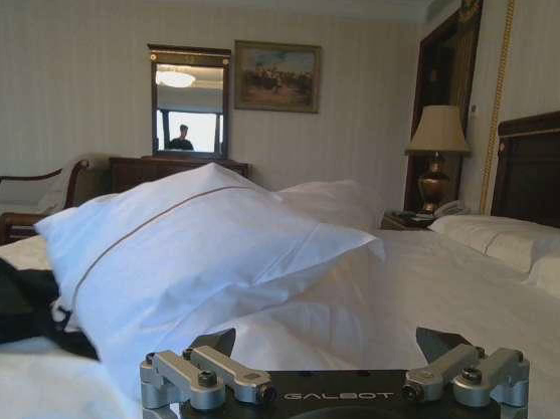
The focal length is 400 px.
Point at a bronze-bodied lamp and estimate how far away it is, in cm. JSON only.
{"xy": [438, 135], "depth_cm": 252.8}
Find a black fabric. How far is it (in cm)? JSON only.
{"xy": [18, 297], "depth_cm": 60.6}
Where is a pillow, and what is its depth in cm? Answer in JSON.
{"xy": [161, 260], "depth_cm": 45.9}
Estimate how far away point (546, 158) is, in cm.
186.4
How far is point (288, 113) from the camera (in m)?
3.77
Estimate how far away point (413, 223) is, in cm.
232.4
